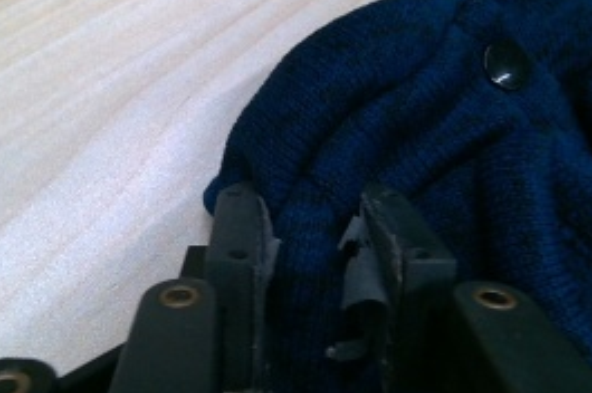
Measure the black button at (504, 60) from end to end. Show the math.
Real span ≈ 1.0 cm
Edges: (496, 44), (518, 88)
Span in the image = √((518 - 496)² + (88 - 44)²) = 49 px
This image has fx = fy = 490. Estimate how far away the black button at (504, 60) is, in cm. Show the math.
Distance = focal length · real span / span in the image = 490 · 1.0 / 49 = 10.0 cm
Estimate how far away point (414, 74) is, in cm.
9.2
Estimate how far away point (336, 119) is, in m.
0.091
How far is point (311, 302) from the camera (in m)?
0.085
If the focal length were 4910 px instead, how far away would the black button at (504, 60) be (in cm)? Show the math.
Distance = focal length · real span / span in the image = 4910 · 1.0 / 49 = 100.2 cm
